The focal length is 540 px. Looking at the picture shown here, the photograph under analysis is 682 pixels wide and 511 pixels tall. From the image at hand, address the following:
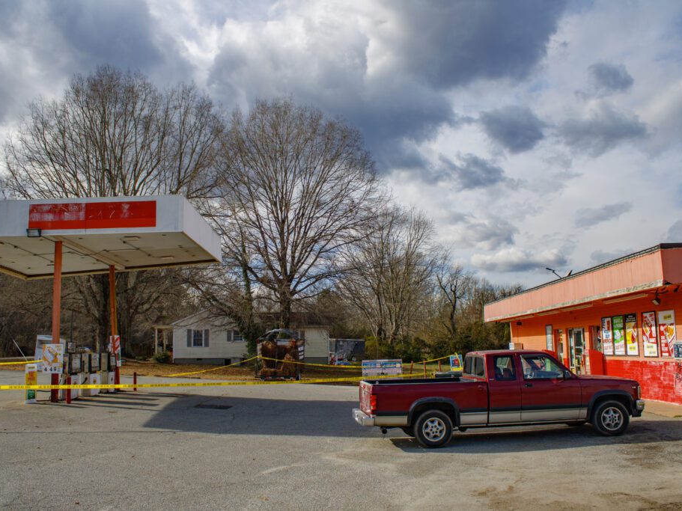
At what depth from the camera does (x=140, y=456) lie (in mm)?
9296

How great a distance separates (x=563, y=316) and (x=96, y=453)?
18.6 metres

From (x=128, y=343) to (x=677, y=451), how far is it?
116 feet

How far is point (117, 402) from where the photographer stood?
53.1 ft

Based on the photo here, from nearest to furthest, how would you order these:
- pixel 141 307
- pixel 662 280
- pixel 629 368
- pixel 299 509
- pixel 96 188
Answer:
pixel 299 509
pixel 662 280
pixel 629 368
pixel 96 188
pixel 141 307

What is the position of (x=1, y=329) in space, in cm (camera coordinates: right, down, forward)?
(-3112, 679, 4924)

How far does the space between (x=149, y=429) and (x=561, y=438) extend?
8.63 meters

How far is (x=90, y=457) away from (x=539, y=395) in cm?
820

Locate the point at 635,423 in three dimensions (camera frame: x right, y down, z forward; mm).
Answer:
(6422, 3679, 12005)

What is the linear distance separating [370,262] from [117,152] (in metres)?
17.7

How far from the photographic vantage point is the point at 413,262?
53424 millimetres

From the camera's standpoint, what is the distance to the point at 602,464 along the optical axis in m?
8.49

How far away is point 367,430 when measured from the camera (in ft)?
39.8

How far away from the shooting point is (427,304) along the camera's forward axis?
56.5 m

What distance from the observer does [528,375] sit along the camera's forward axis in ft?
34.9

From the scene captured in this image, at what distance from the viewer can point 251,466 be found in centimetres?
864

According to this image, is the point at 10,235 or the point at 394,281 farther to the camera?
the point at 394,281

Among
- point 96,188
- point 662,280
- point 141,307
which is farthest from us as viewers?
point 141,307

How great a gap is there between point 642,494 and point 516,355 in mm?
4074

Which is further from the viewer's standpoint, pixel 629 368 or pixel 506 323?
pixel 506 323

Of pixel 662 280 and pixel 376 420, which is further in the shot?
pixel 662 280

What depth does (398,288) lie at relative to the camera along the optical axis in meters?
52.8

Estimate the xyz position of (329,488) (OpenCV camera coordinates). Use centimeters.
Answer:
(-15, 316, 739)
